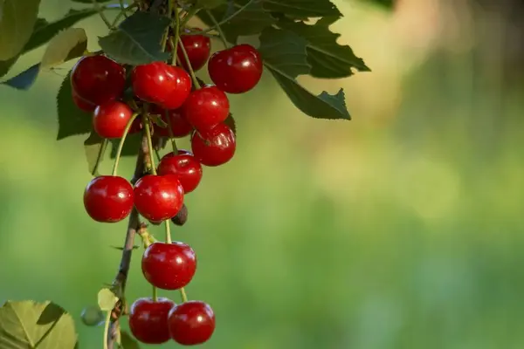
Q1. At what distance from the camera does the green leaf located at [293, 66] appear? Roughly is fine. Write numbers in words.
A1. four hundred three millimetres

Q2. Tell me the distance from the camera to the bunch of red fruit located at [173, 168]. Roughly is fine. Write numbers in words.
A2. three hundred eighty-seven millimetres

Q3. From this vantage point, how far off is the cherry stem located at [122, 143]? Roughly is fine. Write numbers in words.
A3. three hundred seventy-one millimetres

